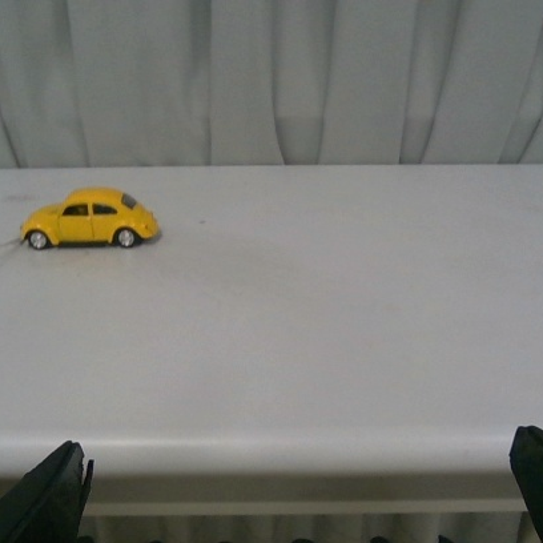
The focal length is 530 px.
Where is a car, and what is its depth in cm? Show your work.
Position in the image: (107, 216)
Edge pixels: (26, 220), (153, 216)
Size in pixels = √((153 - 26)² + (220 - 216)²) = 127 px
Real size ≈ 11.5 cm
Distance = focal length · real size / size in pixels = 530 · 11.5 / 127 = 48.0 cm
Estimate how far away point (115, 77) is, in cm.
60.4
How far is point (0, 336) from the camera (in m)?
0.37
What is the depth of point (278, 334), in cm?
36.8
